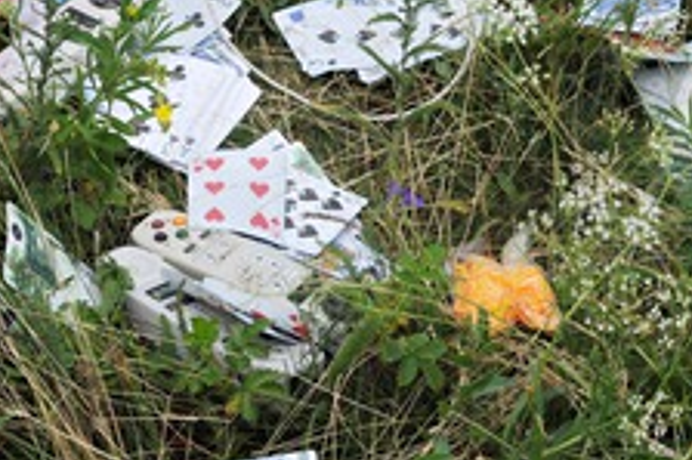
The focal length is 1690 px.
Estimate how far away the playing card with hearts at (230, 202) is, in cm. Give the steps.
Endpoints: (186, 194), (287, 194)
Physical size ≈ 16.1 cm
Size in the image = 287 - 186 = 101 px
Distance from the camera = focal length · physical size / size in the image = 1690 · 16.1 / 101 = 269.4 cm
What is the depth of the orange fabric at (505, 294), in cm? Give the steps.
Endpoints: (451, 296), (556, 296)
Physical size ≈ 15.3 cm
Size in the image = 556 - 451 = 105 px
Distance from the camera = focal length · physical size / size in the image = 1690 · 15.3 / 105 = 246.3 cm
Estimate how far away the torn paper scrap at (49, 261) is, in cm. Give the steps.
Endpoints: (5, 213), (100, 303)
Physical size ≈ 19.5 cm
Size in the image = √((100 - 5)² + (303 - 213)²) = 131 px
Distance from the camera = focal length · physical size / size in the image = 1690 · 19.5 / 131 = 251.6 cm
